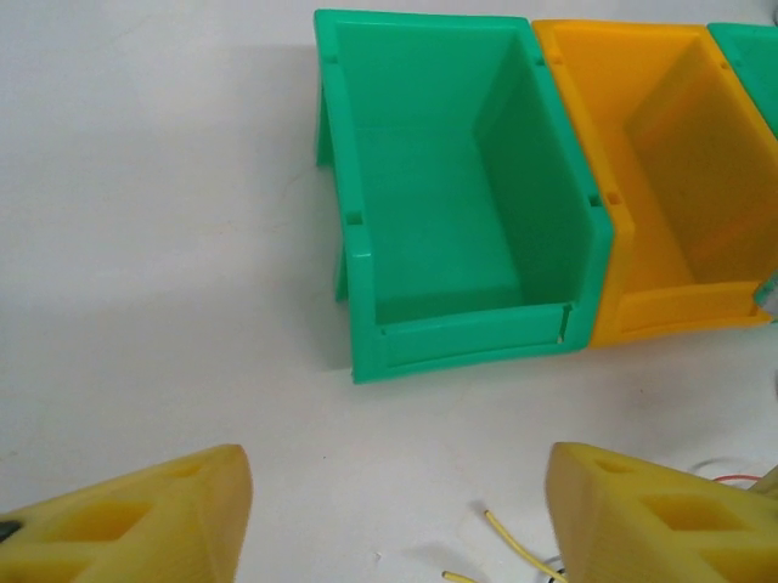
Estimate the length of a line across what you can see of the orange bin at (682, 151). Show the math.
Real size ≈ 18.0 cm
Edges: (645, 24), (700, 329)
Size in the image = sqrt((700 - 645)^2 + (329 - 24)^2) = 310 px
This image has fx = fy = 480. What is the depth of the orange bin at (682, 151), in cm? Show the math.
Distance = focal length * real size / size in the image = 480 * 18.0 / 310 = 27.9 cm
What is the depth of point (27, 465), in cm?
20.6
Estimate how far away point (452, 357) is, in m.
0.23
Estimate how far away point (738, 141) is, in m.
0.27
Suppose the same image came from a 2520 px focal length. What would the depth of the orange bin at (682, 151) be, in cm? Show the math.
Distance = focal length * real size / size in the image = 2520 * 18.0 / 310 = 146.3 cm
